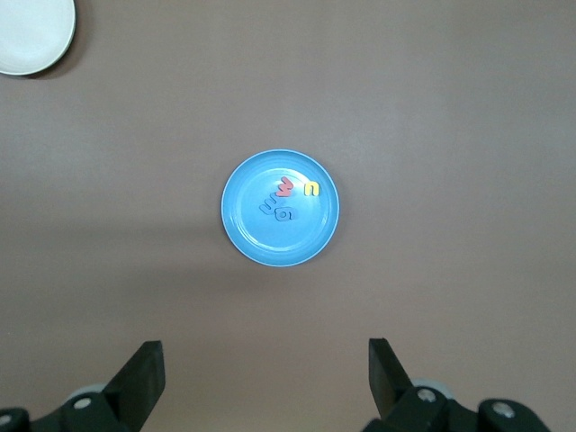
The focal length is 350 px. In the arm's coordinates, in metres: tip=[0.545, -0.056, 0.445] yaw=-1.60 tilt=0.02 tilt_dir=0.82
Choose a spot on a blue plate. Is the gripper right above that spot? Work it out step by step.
Blue plate: pixel (281, 204)
Where the gripper would land: (285, 226)
Offset right in the image ~ -0.008 m
Offset up in the image ~ 0.038 m
Image right, in the arm's axes = (cos(yaw), sin(yaw)) = (cos(-1.60), sin(-1.60)) = (-0.029, -1.000)
Image up, in the arm's axes = (-sin(yaw), cos(yaw)) = (1.000, -0.029)
Move = offset right * image right + offset up * image up = -0.008 * (-0.029, -1.000) + 0.038 * (1.000, -0.029) = (0.038, 0.007) m
Target = tip + move = (0.545, -0.056) + (0.038, 0.007) = (0.583, -0.049) m
Length of the move = sqrt(0.038**2 + 0.007**2) = 0.039 m
Lined up (within 0.02 m)? 0.039 >= 0.02, so no
